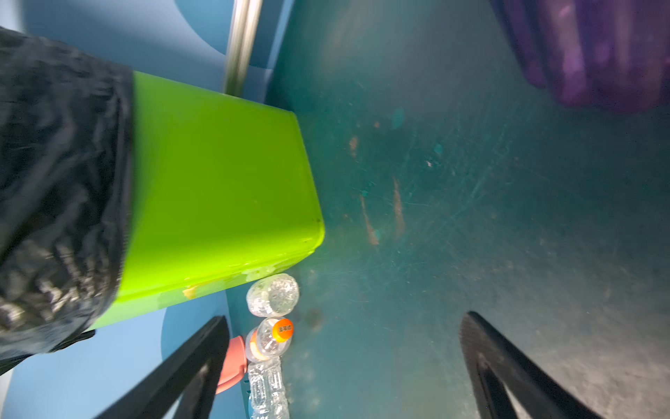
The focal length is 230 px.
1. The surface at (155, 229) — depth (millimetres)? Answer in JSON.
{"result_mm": 222}
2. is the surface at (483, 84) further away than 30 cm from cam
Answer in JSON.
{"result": false}
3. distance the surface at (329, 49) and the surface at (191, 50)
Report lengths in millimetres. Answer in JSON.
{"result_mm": 258}
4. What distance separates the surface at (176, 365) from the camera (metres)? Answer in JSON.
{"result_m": 0.07}
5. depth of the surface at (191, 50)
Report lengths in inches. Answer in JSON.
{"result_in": 16}
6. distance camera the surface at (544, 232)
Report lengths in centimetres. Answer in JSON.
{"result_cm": 15}
